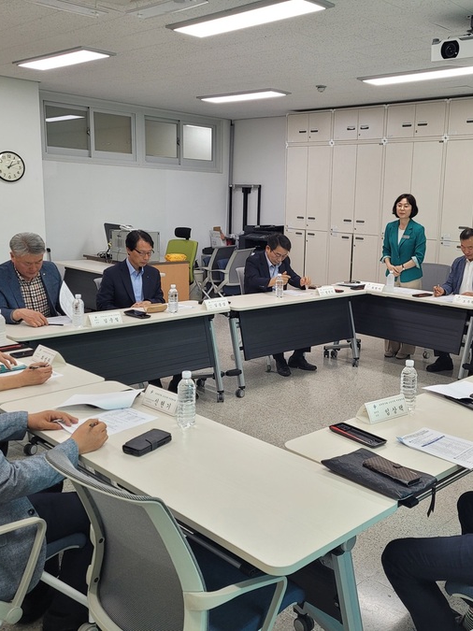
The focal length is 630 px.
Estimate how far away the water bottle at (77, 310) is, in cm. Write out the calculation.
Endpoints: (78, 294), (78, 326)
Real size ≈ 21.1 cm
Size in the image = 326 - 294 = 32 px
Depth = focal length · real size / size in the image = 630 · 21.1 / 32 = 415.4 cm
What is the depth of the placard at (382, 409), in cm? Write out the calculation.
Endpoints: (358, 415), (406, 404)
Real size ≈ 20.0 cm
Size in the image = √((406 - 358)² + (415 - 404)²) = 49 px
Depth = focal length · real size / size in the image = 630 · 20.0 / 49 = 257.1 cm
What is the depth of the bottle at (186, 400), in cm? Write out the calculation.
Endpoints: (186, 371), (185, 428)
Real size ≈ 19.9 cm
Size in the image = √((186 - 185)² + (428 - 371)²) = 57 px
Depth = focal length · real size / size in the image = 630 · 19.9 / 57 = 219.9 cm
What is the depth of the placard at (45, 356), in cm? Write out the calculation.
Endpoints: (33, 352), (54, 361)
Real size ≈ 11.4 cm
Size in the image = √((54 - 33)² + (361 - 352)²) = 23 px
Depth = focal length · real size / size in the image = 630 · 11.4 / 23 = 312.3 cm
